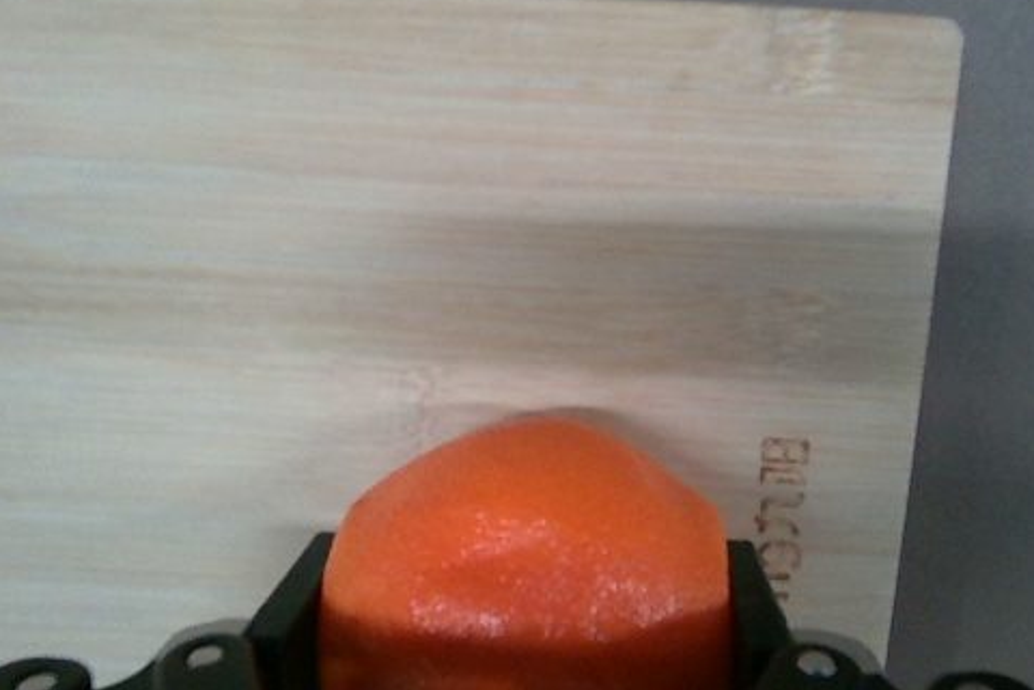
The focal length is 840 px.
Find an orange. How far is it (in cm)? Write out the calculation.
Location: (524, 527)
Edges: (322, 605), (731, 605)
Size in the image = 731 - 322 = 409 px
Real size: about 6.4 cm
Distance = focal length * real size / size in the image = 840 * 6.4 / 409 = 13.1 cm
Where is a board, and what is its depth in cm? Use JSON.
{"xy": [410, 169], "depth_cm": 16.3}
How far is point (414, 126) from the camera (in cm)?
16.2
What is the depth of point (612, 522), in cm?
13.2
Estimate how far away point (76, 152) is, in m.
0.16
